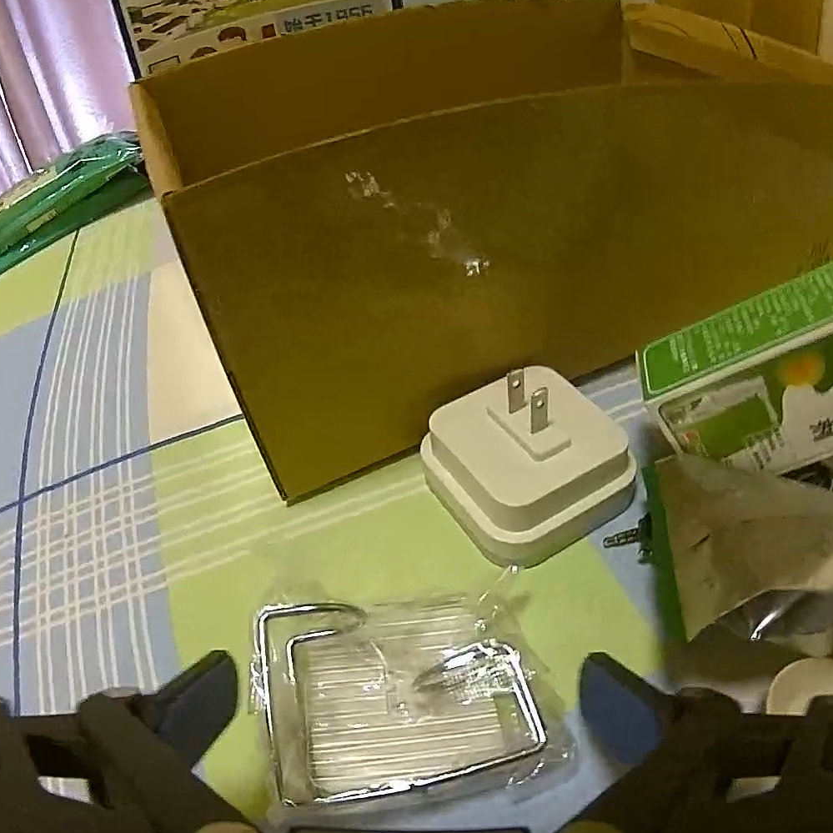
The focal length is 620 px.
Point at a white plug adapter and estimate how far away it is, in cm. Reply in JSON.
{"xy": [537, 470], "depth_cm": 19.6}
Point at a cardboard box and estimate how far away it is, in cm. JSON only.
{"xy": [519, 181], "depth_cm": 16.7}
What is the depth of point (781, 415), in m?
0.174
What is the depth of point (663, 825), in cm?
6.1
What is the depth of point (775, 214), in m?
0.224
